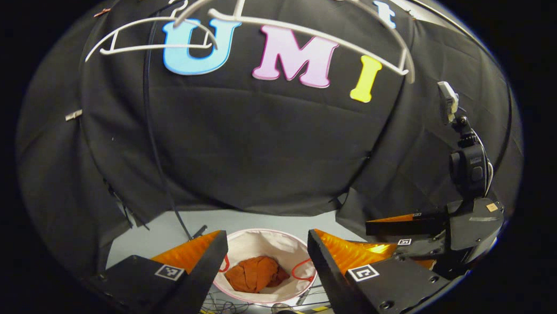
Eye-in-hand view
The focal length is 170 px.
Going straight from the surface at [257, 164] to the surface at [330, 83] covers 575 mm.
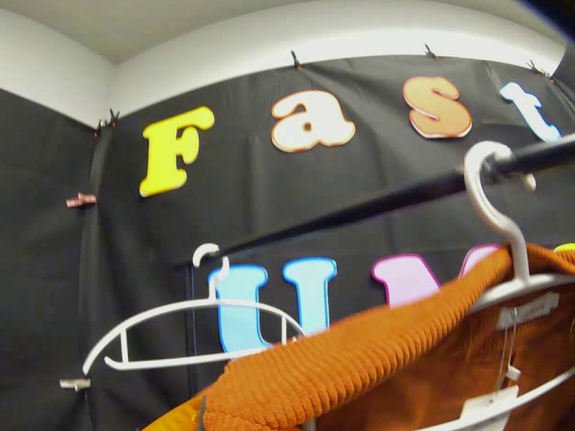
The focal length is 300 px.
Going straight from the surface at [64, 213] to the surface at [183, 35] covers 1467 mm.
